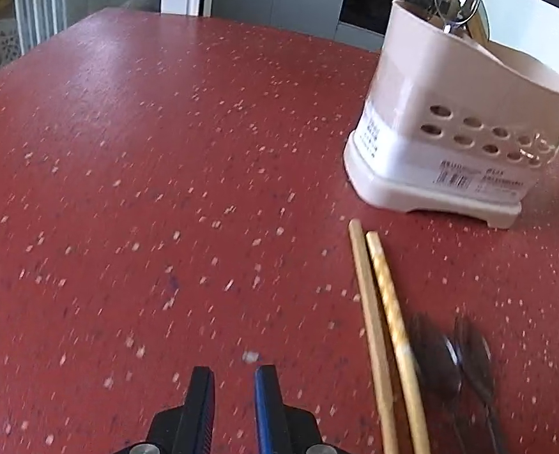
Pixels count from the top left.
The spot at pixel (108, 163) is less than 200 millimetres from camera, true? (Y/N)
N.
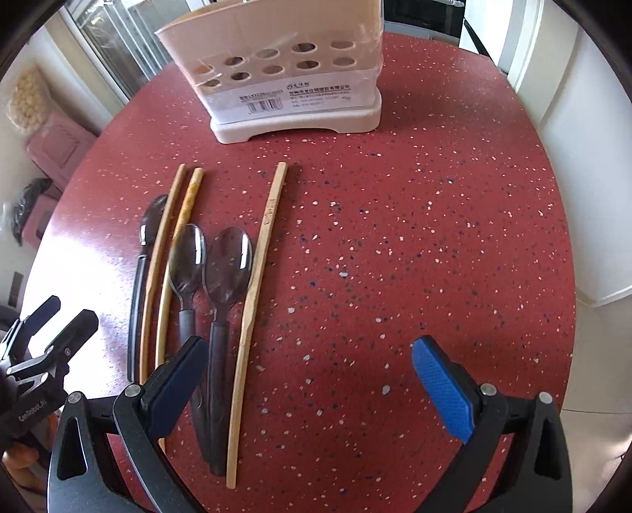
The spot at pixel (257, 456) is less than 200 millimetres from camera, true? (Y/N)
Y.
